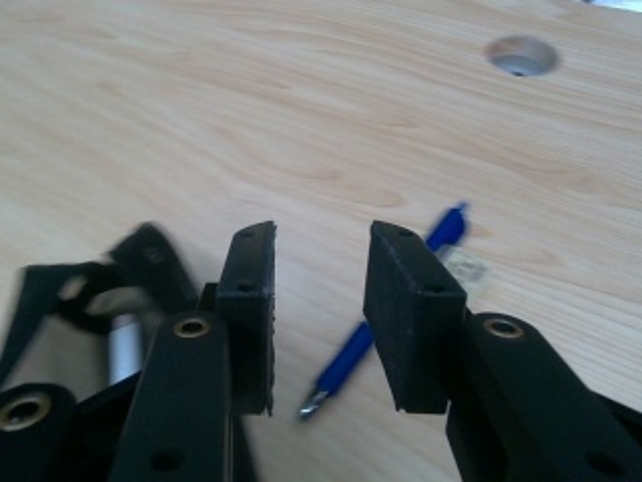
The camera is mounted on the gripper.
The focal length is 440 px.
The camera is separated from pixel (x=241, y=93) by 0.32 m.
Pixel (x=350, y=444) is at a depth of 0.19 m.
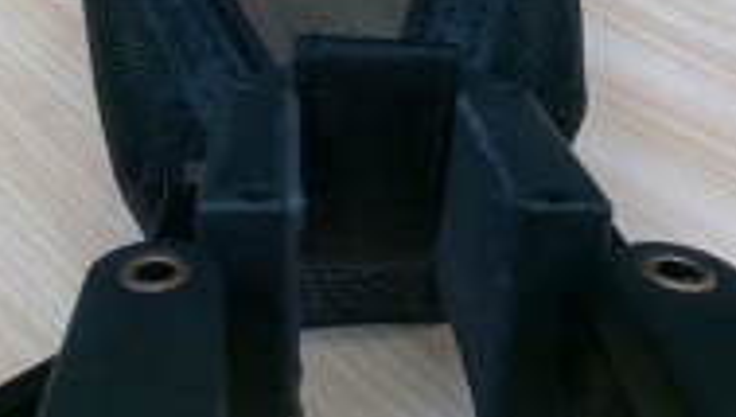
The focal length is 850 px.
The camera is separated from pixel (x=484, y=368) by 0.09 m.
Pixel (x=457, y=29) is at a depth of 0.11 m.
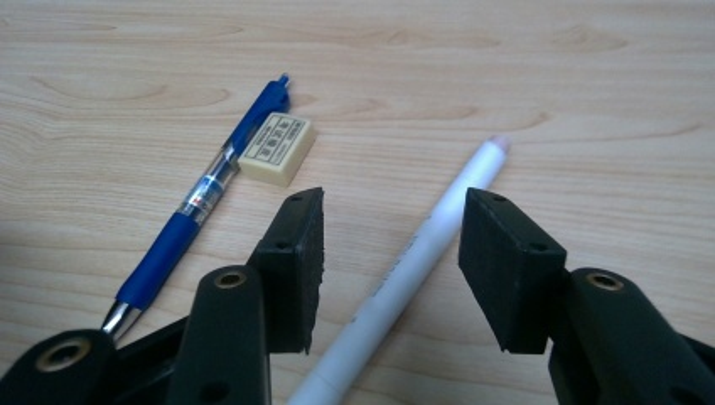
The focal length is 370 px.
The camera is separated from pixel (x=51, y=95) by 0.22 m.
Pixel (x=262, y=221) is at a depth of 0.16 m.
